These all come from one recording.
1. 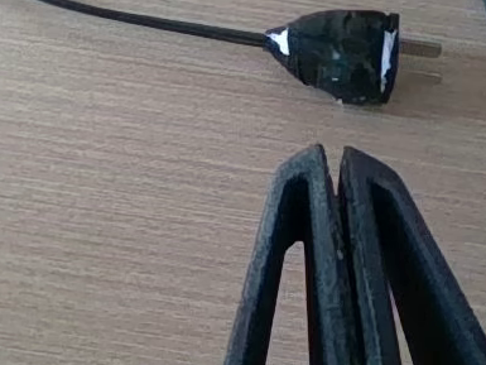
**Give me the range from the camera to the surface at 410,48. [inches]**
11.0 inches

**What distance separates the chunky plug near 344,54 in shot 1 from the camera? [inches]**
9.9 inches

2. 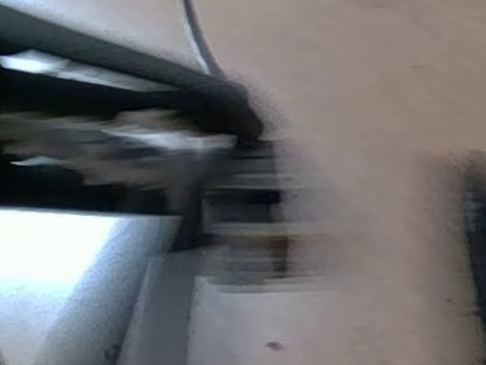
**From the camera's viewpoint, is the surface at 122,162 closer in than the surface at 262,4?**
yes

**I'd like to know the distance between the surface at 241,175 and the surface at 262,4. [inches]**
18.6 inches

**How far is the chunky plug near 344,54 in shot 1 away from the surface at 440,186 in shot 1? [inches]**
2.0 inches

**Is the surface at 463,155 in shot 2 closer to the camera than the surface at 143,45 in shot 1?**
no

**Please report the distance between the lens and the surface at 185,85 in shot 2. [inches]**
5.4 inches

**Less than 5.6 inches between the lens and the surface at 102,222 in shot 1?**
no

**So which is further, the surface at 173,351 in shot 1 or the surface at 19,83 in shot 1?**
the surface at 19,83 in shot 1

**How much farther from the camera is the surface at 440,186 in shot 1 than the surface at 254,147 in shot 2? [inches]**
4.7 inches

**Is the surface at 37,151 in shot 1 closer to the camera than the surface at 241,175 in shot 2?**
no

